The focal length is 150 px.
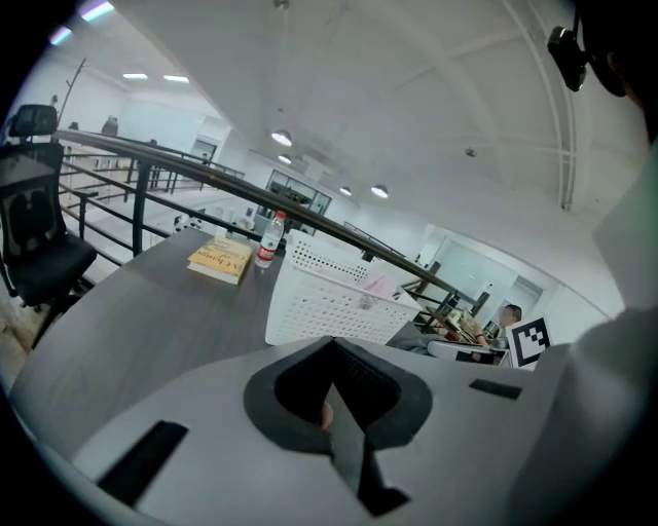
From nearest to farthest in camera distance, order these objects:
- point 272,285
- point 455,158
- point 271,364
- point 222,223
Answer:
point 271,364 → point 272,285 → point 222,223 → point 455,158

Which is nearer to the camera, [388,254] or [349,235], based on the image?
[349,235]

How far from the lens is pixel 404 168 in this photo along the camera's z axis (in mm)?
3524

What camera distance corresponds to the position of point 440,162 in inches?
102.00

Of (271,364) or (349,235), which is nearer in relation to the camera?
(271,364)

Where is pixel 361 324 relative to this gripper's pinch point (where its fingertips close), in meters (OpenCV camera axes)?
(0.061, 0.087, 0.216)

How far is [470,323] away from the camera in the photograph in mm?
1276

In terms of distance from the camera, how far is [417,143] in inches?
102.12

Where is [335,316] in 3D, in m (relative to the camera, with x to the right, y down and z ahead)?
(0.011, 0.112, 0.300)

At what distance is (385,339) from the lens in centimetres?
37.7

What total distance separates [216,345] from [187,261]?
0.308 m

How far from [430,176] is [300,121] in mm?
3738

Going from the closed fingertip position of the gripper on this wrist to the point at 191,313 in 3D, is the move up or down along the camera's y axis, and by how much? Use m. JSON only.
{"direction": "down", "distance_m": 0.062}

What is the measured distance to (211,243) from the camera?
48.5 cm

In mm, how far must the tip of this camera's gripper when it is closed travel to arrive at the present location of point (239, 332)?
301

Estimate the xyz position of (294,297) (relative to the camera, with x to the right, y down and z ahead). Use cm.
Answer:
(-6.1, 6.3, 25.9)

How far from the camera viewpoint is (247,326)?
1.062ft

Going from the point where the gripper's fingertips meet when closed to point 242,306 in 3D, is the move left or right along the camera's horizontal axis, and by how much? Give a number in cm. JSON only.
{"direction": "left", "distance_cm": 23.8}

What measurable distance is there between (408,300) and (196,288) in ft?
1.880

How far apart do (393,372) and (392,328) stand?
0.345 m

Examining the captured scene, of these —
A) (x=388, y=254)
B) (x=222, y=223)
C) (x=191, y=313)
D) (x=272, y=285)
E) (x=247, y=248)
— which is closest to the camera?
(x=191, y=313)

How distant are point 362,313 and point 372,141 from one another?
14.836ft

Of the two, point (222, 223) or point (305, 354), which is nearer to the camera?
point (305, 354)

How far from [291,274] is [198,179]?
2.429 feet

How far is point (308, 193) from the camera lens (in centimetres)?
591.5

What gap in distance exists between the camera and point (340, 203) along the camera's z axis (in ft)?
19.729

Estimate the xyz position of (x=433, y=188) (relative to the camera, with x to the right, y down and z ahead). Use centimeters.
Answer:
(260.5, -183.8, 329.5)
